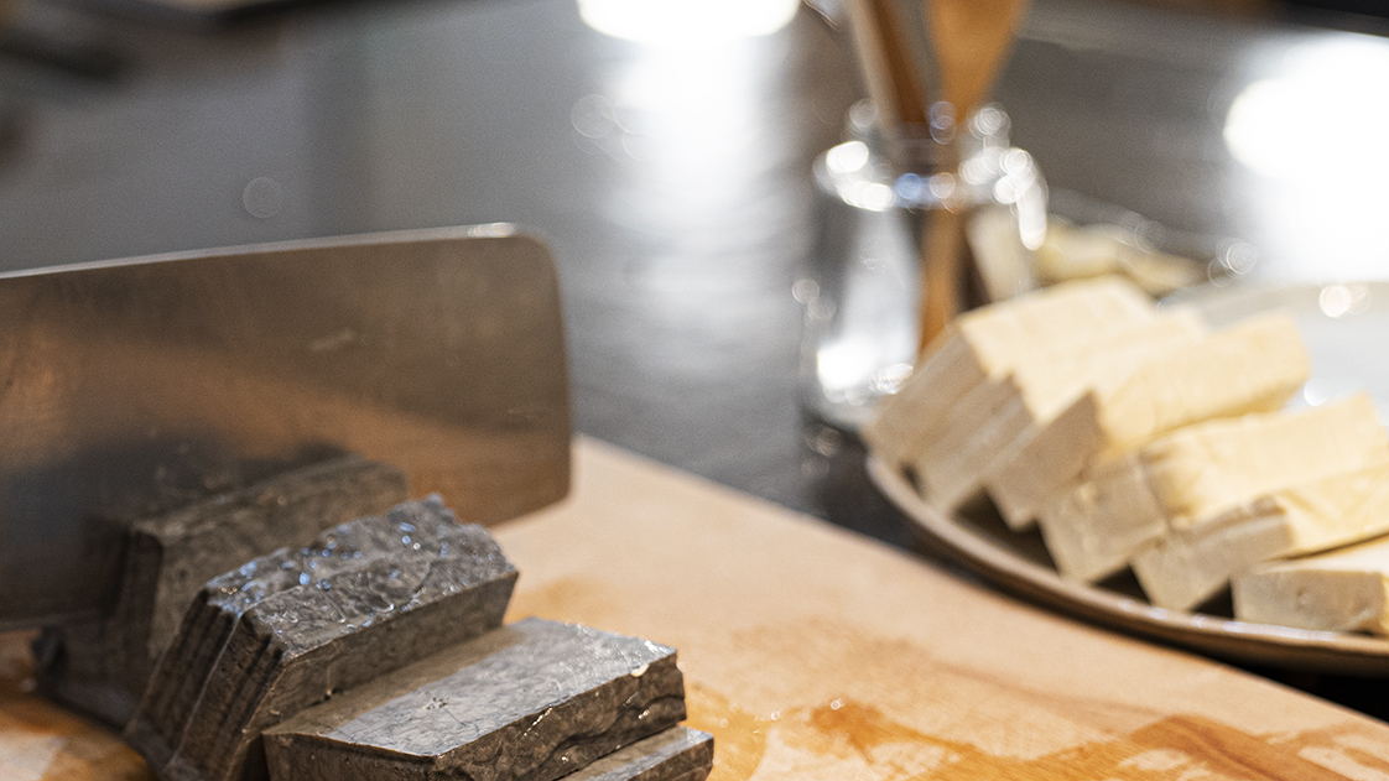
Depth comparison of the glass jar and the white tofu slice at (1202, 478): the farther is the glass jar.
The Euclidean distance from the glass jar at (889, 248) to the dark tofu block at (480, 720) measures 30.5 cm.
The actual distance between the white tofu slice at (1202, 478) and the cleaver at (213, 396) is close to 29.0 cm.
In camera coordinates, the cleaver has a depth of 76.0 cm.
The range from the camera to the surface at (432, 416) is 79.7 cm.
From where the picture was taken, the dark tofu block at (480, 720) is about 67.9 cm away.
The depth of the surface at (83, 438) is 74.3 cm.
